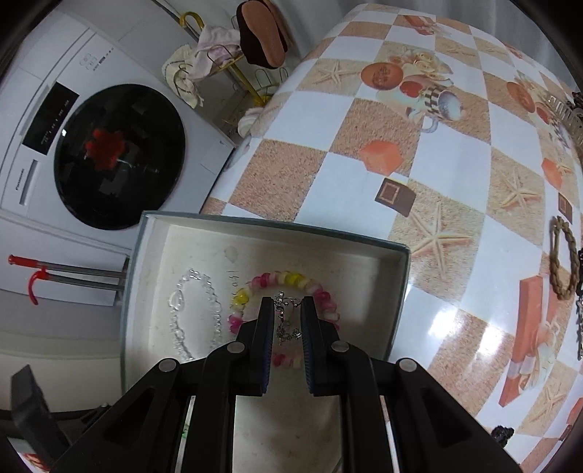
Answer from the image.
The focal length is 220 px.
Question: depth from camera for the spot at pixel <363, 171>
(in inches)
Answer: Maybe 5.7 inches.

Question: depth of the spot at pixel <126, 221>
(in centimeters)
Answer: 64.7 centimeters, roughly.

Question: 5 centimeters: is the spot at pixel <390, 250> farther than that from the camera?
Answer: yes

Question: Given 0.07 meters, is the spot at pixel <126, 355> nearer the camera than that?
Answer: no

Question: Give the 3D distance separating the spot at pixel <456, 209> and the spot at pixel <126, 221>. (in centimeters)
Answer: It comes to 86.3 centimeters.

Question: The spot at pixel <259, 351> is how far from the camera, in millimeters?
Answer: The camera is 74 millimeters from the spot at pixel <259, 351>.

